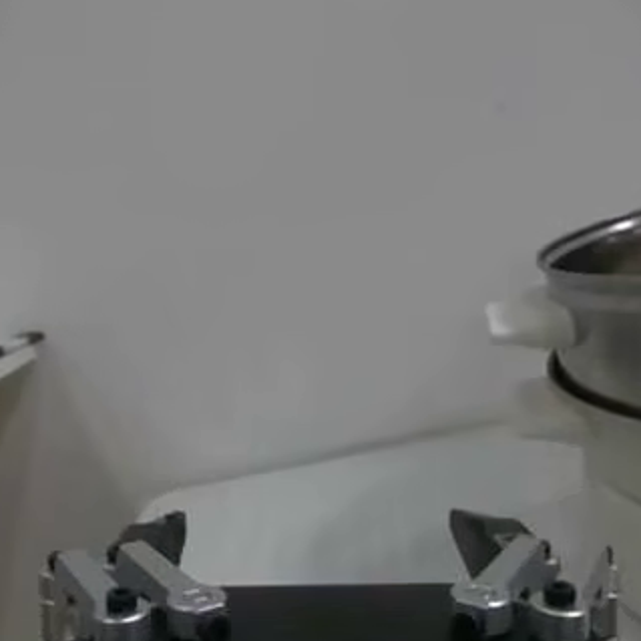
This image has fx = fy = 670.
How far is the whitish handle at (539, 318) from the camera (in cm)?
40.7
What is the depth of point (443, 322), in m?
0.73
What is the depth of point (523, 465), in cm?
63.5
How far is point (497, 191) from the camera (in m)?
0.69
